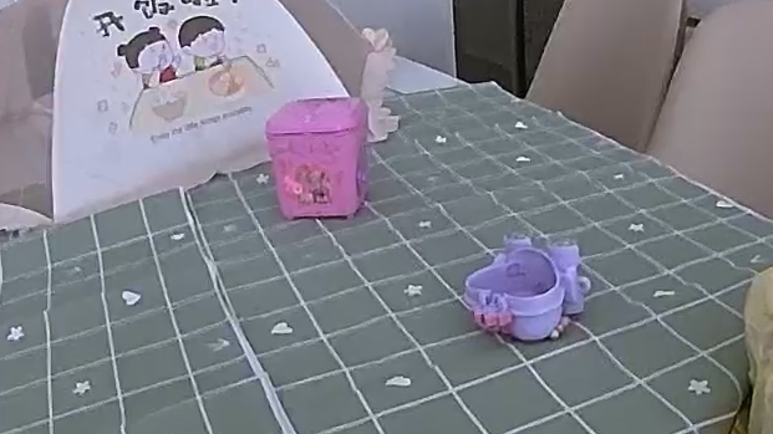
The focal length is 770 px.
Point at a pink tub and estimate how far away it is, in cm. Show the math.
Position in the image: (319, 149)
Endpoints: (316, 98), (316, 216)
Span in pixels = 216 - 98 = 118 px
True span ≈ 10.3 cm
Depth = focal length × true span / span in pixels = 770 × 10.3 / 118 = 67.2 cm
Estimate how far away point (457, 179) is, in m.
0.735
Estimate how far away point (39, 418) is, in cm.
42.7
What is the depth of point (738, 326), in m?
0.495
